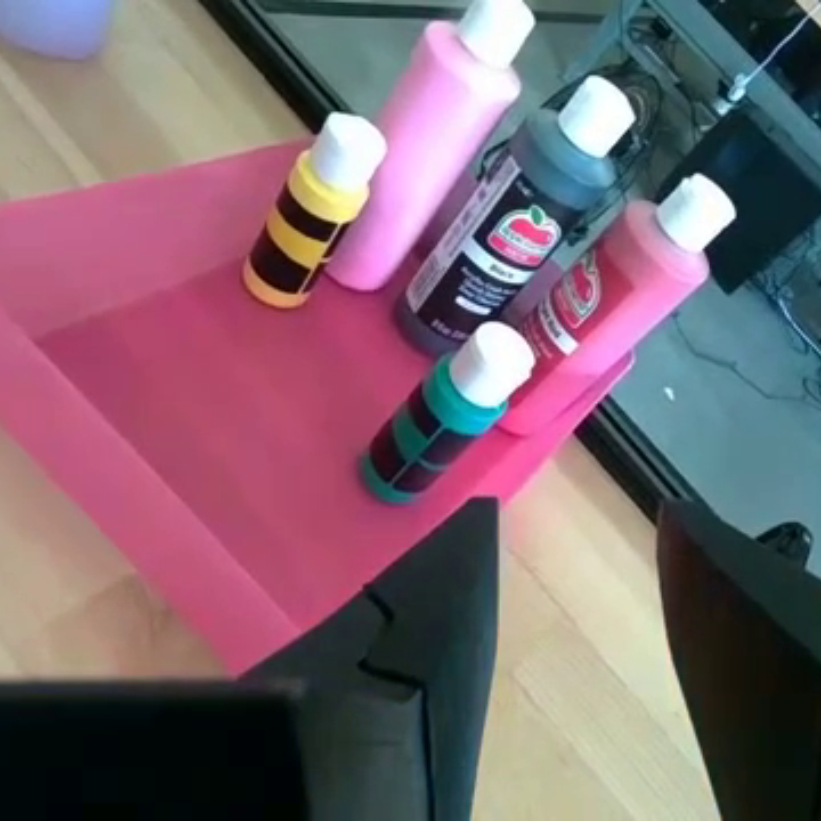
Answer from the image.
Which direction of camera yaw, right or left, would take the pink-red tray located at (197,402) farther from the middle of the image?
right
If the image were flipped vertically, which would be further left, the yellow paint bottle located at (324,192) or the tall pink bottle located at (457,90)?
the yellow paint bottle
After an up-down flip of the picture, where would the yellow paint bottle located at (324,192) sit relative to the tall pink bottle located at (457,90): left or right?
left
